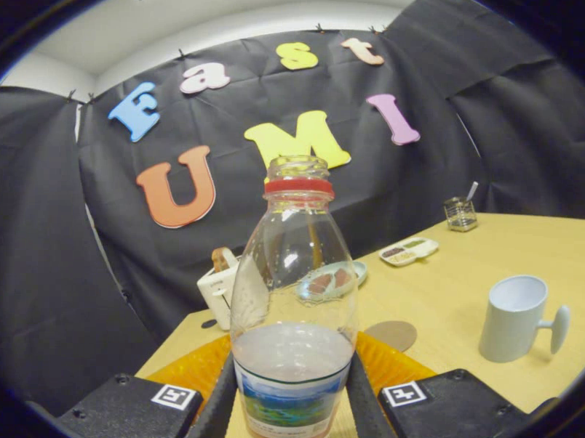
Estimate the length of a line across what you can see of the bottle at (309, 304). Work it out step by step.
True size ≈ 5.3 cm
Edges: (231, 304), (355, 305)
Size in the image = √((355 - 231)² + (305 - 304)²) = 124 px
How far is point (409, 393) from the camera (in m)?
0.061
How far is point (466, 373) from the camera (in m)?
0.063
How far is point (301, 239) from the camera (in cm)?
9.6
